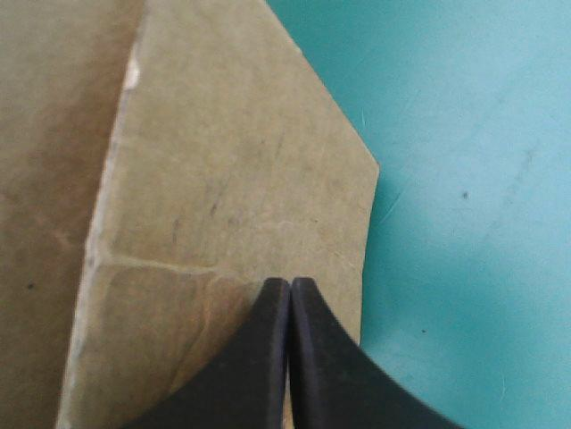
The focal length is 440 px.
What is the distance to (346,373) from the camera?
7.5cm

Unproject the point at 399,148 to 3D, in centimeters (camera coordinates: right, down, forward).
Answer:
(7.0, -2.7, 26.9)

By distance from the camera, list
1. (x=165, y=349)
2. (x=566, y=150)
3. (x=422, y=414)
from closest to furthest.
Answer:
(x=422, y=414) < (x=165, y=349) < (x=566, y=150)

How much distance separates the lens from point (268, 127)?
0.13m

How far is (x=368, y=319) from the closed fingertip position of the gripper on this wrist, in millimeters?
154

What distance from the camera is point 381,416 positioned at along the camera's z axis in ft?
0.20

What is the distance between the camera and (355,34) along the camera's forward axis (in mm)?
288

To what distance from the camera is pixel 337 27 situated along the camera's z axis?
29.4cm

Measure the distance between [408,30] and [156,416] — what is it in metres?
0.27

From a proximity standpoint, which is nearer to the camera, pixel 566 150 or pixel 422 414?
pixel 422 414

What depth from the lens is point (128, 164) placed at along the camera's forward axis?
0.271 feet

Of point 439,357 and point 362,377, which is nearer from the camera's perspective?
point 362,377

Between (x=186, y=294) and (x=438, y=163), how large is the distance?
0.20 meters

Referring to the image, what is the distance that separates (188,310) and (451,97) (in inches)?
8.55

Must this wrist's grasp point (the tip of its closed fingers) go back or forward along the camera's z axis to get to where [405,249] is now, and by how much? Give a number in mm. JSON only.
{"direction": "forward", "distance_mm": 138}

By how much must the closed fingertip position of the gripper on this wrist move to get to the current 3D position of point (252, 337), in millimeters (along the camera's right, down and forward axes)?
(-8, -4, -35)

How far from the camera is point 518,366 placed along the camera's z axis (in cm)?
23.1

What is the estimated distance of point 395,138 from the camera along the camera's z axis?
271mm

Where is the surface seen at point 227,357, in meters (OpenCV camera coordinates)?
(-0.010, 0.029, 0.080)

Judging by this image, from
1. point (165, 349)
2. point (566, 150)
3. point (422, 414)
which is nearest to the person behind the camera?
point (422, 414)

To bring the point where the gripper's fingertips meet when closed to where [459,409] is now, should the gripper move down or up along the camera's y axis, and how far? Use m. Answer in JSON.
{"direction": "down", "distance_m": 0.083}

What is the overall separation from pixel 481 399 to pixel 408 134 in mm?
152

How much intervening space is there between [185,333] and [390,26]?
24.4cm

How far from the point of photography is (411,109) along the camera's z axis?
10.60 inches

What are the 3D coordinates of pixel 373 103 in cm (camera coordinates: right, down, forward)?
(5.6, -5.7, 27.8)

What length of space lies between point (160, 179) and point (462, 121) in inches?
8.45
